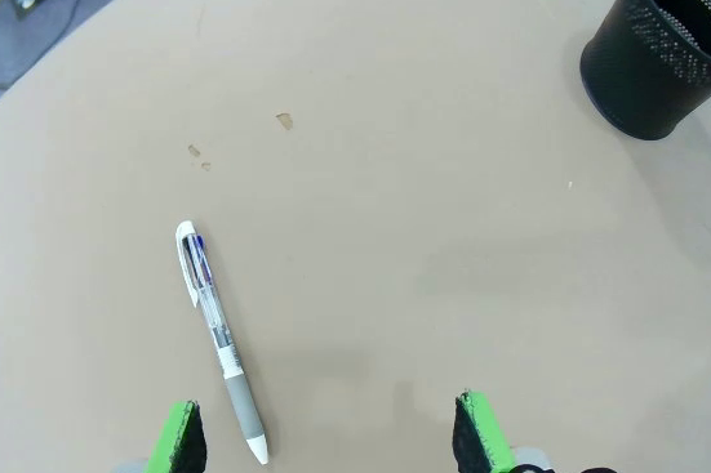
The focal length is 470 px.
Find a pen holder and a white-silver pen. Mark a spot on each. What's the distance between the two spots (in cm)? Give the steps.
Pen holder: at (656, 49), depth: about 16.0 cm
White-silver pen: at (220, 339), depth: about 24.6 cm
Difference across the image: about 25.7 cm
Depth difference = 24.6 - 16.0 = 8.6 cm
Distance = sqrt(difference across the image^2 + depth difference^2) = sqrt(25.7^2 + 8.6^2) = 27.1 cm
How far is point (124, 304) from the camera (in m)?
0.264
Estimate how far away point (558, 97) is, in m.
0.242
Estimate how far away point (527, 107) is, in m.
0.244
